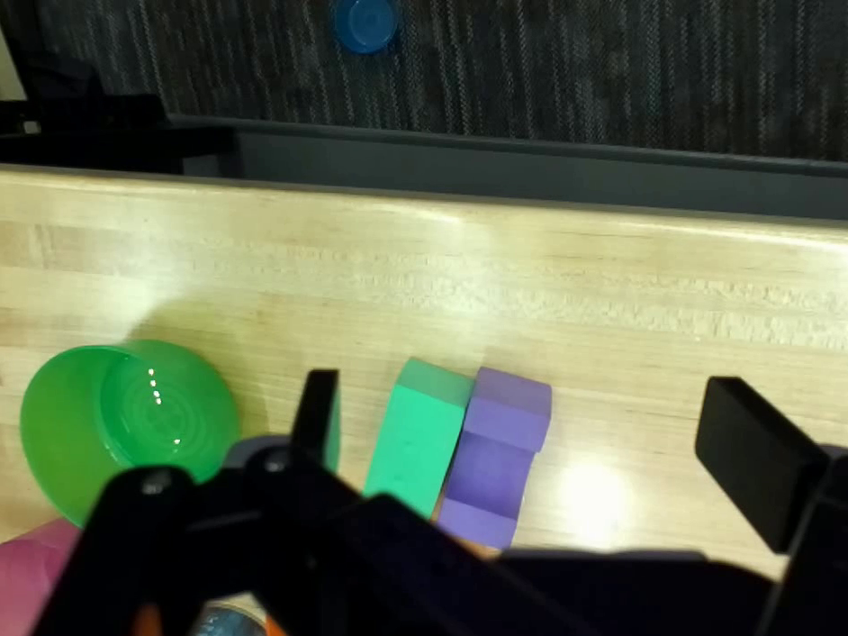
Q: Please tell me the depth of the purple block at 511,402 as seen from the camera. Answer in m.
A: 0.307 m.
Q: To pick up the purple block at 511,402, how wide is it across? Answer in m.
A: 0.037 m.
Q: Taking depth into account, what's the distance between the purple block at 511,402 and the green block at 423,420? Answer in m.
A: 0.042 m.
